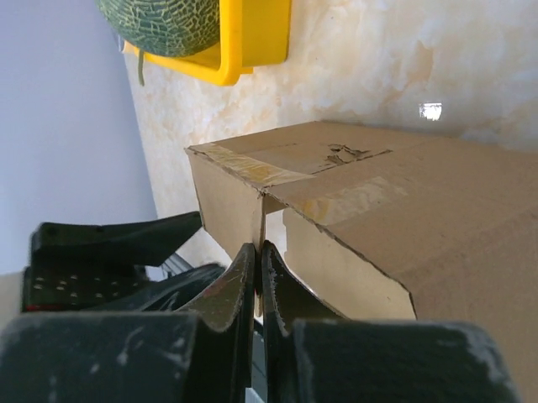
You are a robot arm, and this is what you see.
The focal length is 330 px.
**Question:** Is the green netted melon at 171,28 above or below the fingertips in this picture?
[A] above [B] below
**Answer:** A

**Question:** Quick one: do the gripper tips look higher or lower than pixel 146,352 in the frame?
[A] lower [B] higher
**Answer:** B

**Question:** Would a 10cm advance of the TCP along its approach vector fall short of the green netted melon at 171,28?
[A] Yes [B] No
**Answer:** A

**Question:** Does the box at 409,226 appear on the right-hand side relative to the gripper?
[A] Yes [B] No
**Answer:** A

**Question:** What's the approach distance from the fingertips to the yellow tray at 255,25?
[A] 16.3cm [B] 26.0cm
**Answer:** A

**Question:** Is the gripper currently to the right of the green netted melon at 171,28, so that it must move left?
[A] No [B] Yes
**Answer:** B

